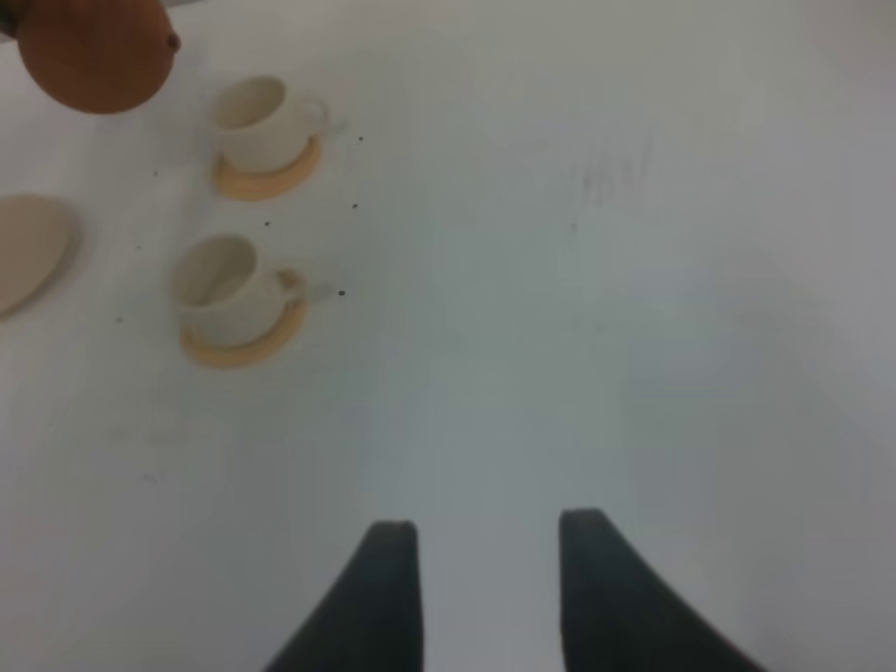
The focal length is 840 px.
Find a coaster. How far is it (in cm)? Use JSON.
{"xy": [238, 185], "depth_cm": 57.2}
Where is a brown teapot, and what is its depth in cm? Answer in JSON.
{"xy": [101, 55], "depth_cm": 46.2}
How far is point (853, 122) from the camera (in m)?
0.512
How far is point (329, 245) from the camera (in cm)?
52.8
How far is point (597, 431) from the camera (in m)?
0.412
